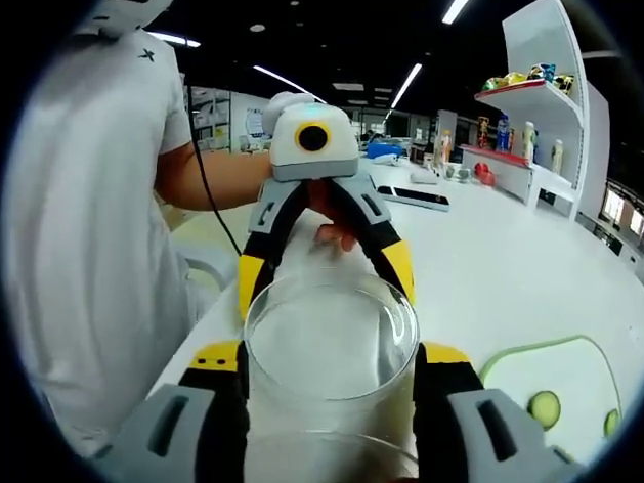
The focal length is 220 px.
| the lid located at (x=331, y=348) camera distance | 12.0 cm |
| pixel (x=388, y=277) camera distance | 14.5 cm |
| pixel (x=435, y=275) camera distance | 19.5 cm |
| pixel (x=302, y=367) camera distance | 10.7 cm |
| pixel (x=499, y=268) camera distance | 19.8 cm |
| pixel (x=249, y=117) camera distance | 475.9 cm |
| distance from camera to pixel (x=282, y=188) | 18.2 cm |
